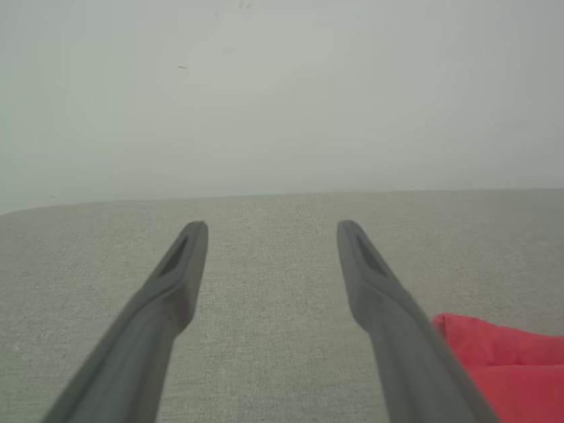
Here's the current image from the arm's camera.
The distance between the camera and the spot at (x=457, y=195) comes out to 480 mm.
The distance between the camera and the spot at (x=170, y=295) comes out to 75 mm.
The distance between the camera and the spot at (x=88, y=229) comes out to 390 mm.
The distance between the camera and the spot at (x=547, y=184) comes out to 715 mm.
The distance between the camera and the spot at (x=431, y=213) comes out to 424 mm.
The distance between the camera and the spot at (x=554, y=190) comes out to 513 mm.
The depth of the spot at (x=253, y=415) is 200 mm.
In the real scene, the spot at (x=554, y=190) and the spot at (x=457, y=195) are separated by 183 mm, point to point.
